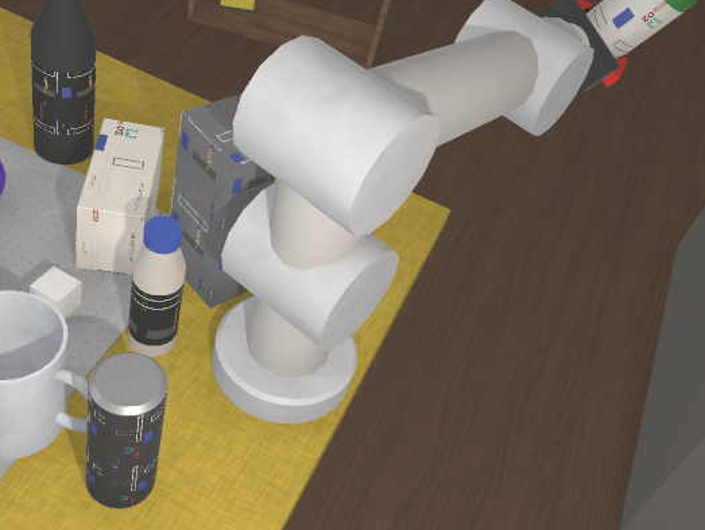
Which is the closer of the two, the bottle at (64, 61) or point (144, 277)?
point (144, 277)
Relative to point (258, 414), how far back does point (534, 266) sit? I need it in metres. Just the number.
1.304
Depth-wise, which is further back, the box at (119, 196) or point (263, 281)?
box at (119, 196)
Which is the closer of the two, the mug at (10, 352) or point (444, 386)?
mug at (10, 352)
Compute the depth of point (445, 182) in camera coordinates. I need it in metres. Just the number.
2.215
